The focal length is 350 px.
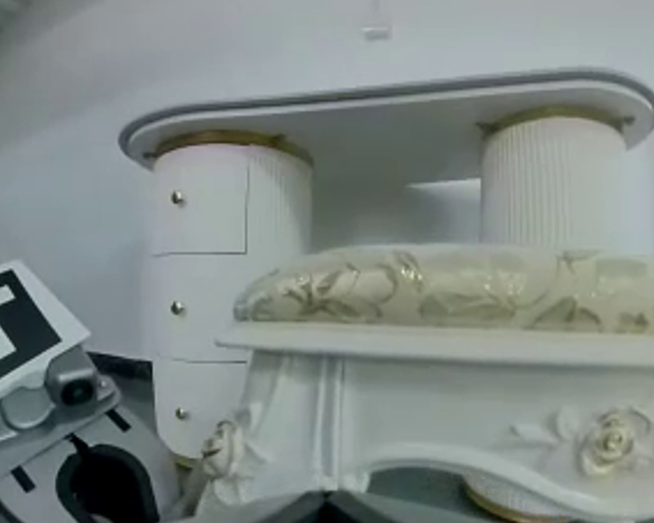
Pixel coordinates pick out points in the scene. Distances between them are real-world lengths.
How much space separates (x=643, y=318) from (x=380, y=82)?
4.098 feet

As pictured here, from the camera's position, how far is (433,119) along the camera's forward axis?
627 millimetres

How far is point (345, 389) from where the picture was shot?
0.132 m

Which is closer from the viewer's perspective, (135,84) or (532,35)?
(532,35)

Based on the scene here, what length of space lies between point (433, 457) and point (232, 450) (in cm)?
8.2

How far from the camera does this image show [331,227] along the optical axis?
1.138 metres

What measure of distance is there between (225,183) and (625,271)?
2.270ft

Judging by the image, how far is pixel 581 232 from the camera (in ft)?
1.608

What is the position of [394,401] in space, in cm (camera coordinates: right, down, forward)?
(2.6, 5.4, 12.7)

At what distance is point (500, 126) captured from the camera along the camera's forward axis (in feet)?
1.958

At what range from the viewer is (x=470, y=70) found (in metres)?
1.086

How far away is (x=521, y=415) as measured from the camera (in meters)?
0.113

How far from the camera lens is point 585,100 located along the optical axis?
1.549ft

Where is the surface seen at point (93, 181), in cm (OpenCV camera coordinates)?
(-112.2, -41.6, 151.6)

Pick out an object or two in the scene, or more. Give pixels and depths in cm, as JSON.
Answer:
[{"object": "cushion", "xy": [562, 288], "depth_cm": 10.9}]

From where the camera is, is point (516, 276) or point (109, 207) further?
point (109, 207)

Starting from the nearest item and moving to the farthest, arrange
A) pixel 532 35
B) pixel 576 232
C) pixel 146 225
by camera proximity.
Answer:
1. pixel 576 232
2. pixel 532 35
3. pixel 146 225

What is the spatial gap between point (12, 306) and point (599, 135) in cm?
74.9
